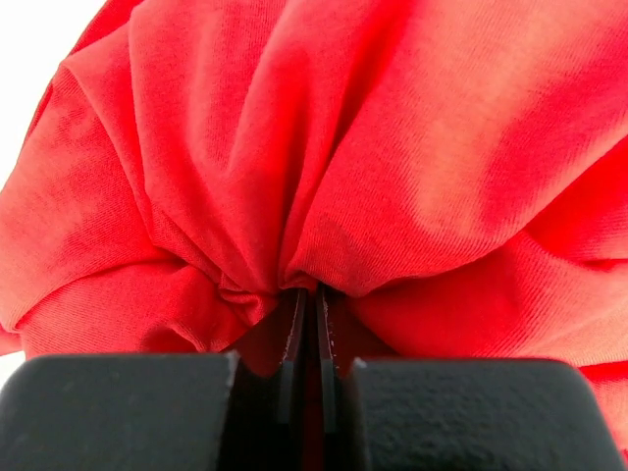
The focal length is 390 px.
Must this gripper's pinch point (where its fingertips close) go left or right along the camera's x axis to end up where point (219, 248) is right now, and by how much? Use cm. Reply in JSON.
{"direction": "left", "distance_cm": 2.6}

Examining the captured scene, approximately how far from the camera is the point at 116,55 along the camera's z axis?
0.381 feet

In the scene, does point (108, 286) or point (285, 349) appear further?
point (108, 286)

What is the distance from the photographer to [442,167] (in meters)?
0.093

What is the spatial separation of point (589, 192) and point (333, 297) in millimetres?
74

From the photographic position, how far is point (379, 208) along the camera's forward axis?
9.3cm

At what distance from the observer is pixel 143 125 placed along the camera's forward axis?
10.9 centimetres

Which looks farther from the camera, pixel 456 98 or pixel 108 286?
pixel 108 286

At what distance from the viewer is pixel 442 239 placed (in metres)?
0.091

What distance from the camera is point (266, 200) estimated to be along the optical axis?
10.5 centimetres

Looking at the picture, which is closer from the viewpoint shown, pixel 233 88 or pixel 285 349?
pixel 285 349

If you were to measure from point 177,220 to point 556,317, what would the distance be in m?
0.102

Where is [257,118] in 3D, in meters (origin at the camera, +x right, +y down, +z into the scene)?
(-0.015, -0.032, 0.099)

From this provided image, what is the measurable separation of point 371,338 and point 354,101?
5.8cm

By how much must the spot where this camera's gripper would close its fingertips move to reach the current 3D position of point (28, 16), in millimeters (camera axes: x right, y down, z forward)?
(-125, -116, 19)

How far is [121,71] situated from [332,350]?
104mm

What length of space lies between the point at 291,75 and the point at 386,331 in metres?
0.071

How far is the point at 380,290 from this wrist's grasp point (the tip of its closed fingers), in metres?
0.047

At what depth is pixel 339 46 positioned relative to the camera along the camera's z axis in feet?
0.305

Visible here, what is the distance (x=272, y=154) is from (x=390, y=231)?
37 mm

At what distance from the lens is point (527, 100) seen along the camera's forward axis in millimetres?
93

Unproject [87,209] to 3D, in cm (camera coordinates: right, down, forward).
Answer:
(-6.9, -1.0, 11.6)

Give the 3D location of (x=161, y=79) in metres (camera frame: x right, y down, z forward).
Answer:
(-0.044, -0.046, 0.109)

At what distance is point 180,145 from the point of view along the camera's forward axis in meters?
0.109
